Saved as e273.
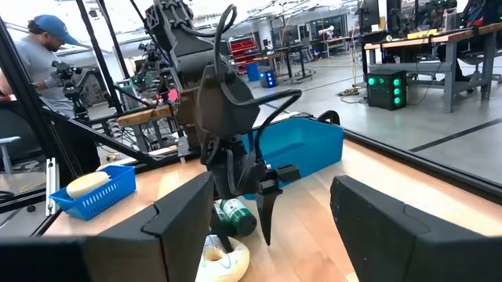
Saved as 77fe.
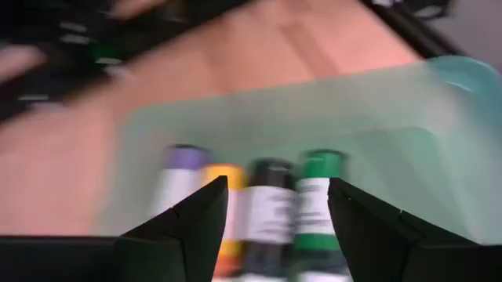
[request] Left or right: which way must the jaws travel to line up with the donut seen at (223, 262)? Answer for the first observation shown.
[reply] Left
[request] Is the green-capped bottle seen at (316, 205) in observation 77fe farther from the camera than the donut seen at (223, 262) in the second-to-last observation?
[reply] No
